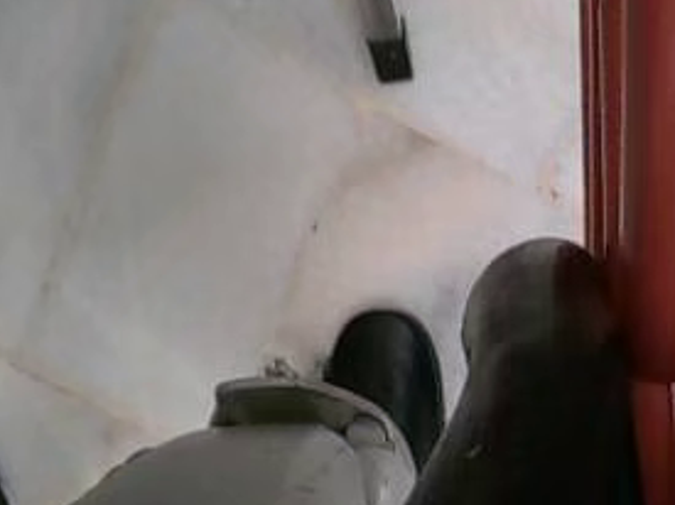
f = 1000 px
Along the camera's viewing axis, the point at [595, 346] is 6.9 cm out.
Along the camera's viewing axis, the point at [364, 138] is 63.7 cm out.
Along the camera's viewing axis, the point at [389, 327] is 62.5 cm out.
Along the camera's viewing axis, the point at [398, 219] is 63.4 cm out.
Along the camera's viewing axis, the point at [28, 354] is 67.7 cm out.
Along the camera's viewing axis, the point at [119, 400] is 66.7 cm out.
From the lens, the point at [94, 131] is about 66.8 cm away.
